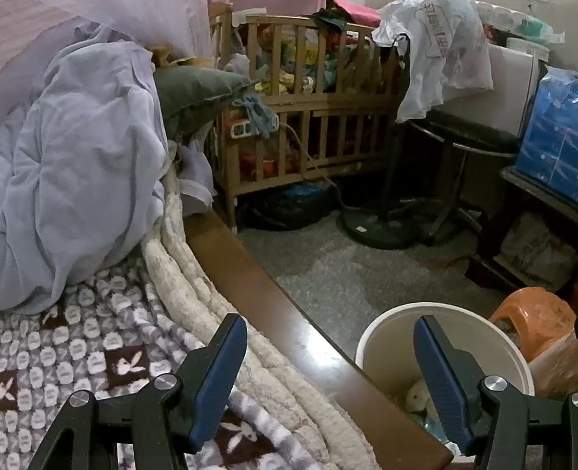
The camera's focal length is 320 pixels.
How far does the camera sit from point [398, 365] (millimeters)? Approximately 484 millimeters.
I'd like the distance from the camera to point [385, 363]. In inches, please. I'd say 18.3 inches.
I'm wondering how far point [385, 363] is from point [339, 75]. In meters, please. Estimated: 1.000 meters.
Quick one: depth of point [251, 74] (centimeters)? That's 91.0 centimeters.
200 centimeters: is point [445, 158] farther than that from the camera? No
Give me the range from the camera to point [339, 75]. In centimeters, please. 105.9 centimeters.
